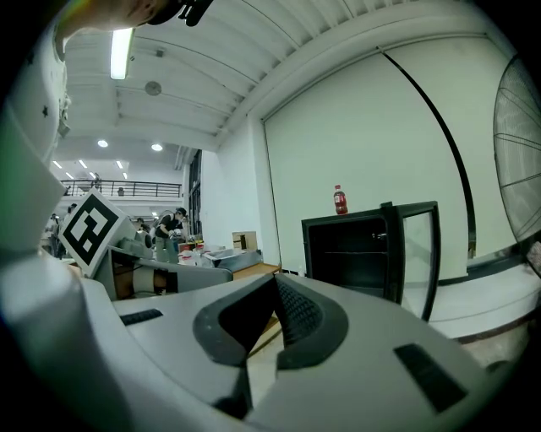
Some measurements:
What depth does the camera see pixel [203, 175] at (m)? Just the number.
3.003
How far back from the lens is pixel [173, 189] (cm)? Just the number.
516.8
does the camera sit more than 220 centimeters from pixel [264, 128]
nope
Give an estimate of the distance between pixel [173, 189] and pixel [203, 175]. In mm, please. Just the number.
3659
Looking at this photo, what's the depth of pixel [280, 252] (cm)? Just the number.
142.4
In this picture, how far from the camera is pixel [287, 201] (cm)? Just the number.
135.5
